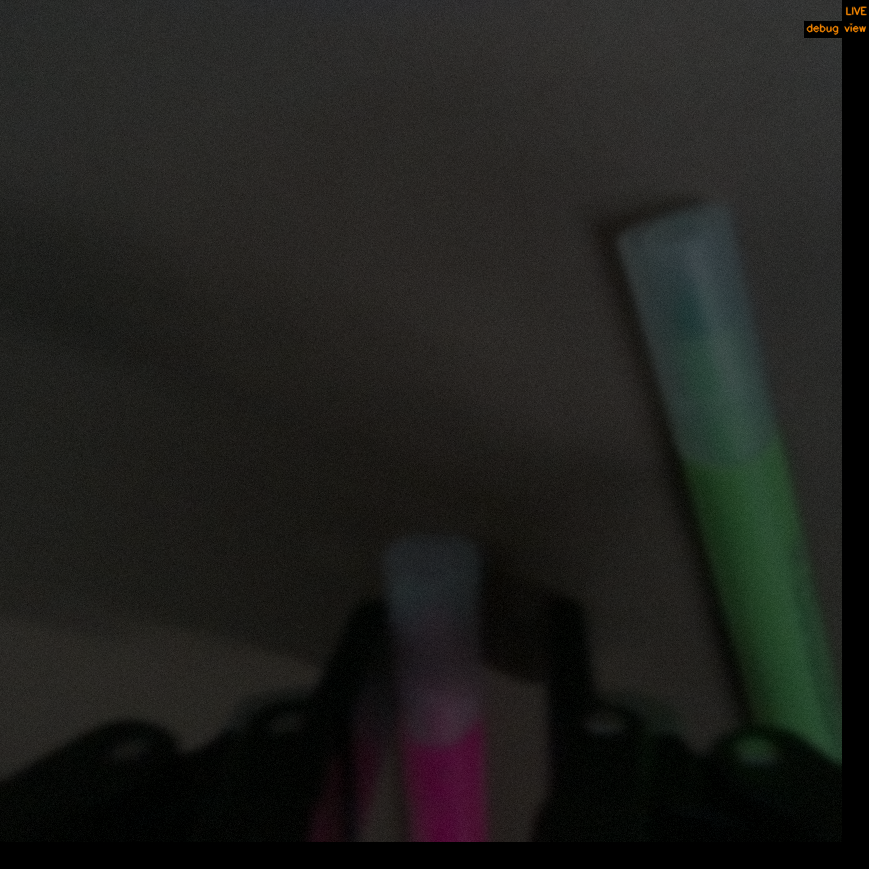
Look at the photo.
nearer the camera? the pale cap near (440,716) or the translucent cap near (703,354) the translucent cap
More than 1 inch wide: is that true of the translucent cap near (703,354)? no
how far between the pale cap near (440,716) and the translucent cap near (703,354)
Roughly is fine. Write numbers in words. three inches
